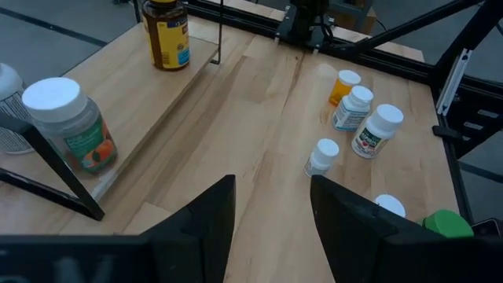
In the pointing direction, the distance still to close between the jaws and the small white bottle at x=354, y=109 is 37 centimetres.
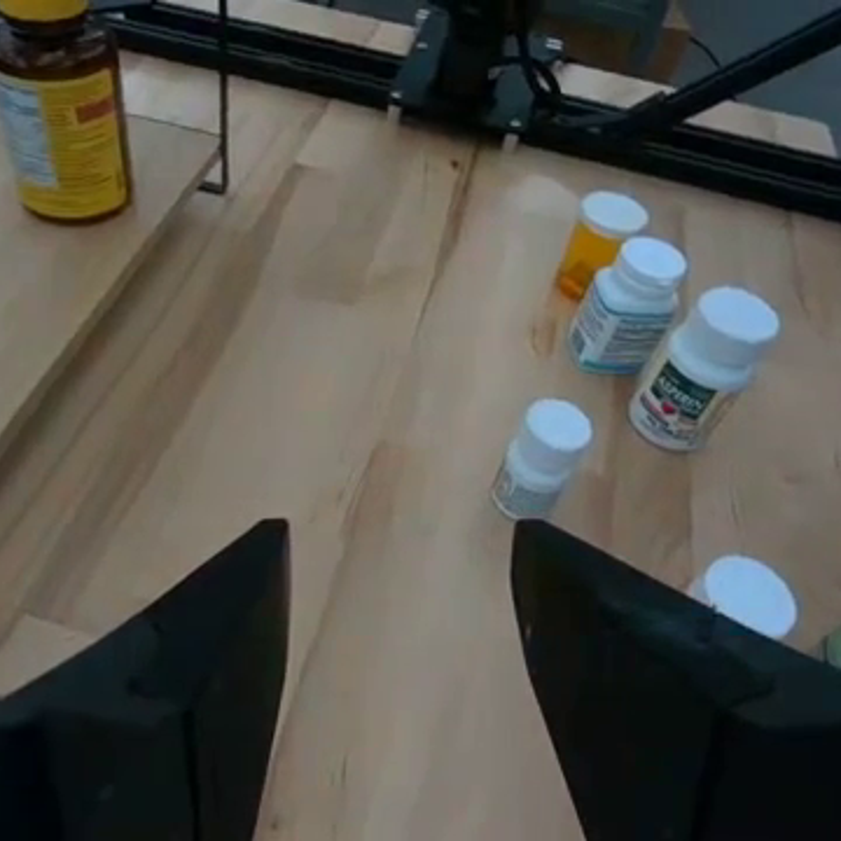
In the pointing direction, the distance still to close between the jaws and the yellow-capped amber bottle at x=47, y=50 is 35 centimetres.
